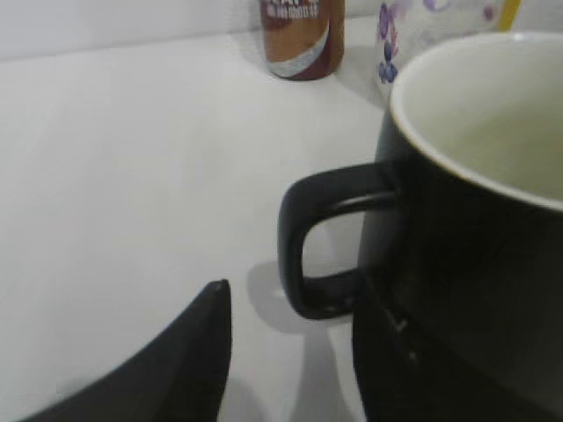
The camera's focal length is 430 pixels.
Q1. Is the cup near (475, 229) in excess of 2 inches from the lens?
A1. Yep

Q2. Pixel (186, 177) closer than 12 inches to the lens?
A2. Yep

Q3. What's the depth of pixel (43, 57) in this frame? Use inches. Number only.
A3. 14.2

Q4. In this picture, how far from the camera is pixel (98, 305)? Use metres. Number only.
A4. 0.170

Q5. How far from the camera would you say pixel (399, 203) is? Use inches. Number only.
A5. 4.3

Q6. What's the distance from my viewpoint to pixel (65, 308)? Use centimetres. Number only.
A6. 17.0

